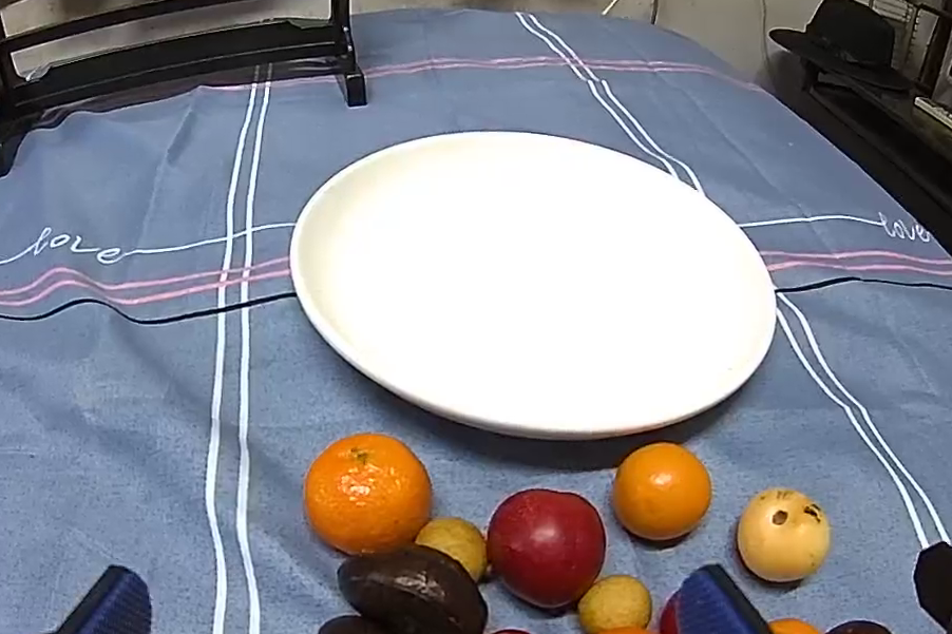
The dark oval avocado-like fruit at (415, 592) is fixed. To meet it, should the white plate at (520, 283) go farther from the camera or closer to the camera? Reply with one of those two words.
Closer.

As seen in the frame, should the dark oval avocado-like fruit at (415, 592) be carried up or down to reach the white plate at (520, 283)?
Up.

Given the location of the dark oval avocado-like fruit at (415, 592), what camera-frame translation (left/right, up/down, forward/back) would bring the red apple at (545, 535) to it? (Unit: m)
0.043 m left / 0.013 m down / 0.018 m back.

